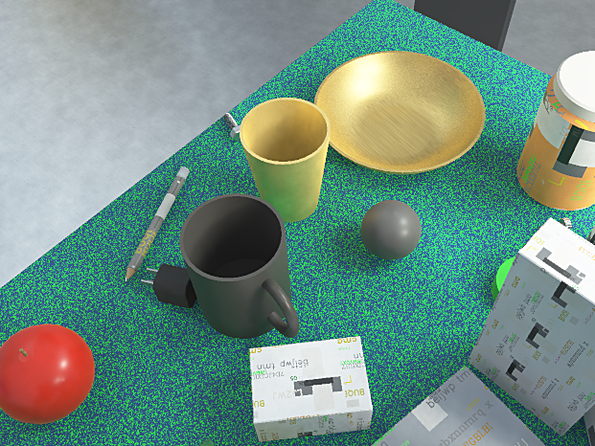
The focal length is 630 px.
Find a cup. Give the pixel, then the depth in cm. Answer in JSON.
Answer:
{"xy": [286, 142], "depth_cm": 62.8}

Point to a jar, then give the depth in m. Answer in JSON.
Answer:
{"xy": [583, 128], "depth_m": 0.538}

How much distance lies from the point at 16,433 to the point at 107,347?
98 millimetres

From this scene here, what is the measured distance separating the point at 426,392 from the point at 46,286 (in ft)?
1.203

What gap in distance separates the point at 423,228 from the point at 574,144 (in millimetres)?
158

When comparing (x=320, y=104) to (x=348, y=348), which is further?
(x=320, y=104)

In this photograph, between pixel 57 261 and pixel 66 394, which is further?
pixel 57 261

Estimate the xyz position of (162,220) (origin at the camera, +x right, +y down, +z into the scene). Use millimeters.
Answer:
(-136, -2, 636)

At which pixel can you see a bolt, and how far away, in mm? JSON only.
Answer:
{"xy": [232, 126], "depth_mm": 701}

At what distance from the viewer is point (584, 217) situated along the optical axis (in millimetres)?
626

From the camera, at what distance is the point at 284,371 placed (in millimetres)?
494

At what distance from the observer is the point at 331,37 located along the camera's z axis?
799 mm

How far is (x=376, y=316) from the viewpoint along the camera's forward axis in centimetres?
57.3

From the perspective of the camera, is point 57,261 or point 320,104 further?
point 320,104

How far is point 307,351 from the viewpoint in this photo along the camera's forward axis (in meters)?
0.503

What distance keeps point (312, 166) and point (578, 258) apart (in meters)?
0.244

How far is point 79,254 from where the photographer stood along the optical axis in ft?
2.049

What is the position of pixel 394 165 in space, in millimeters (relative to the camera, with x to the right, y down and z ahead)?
(103, -62, 667)

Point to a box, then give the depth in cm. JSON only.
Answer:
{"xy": [568, 325], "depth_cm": 40.8}

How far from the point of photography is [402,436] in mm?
490

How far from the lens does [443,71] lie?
0.707m
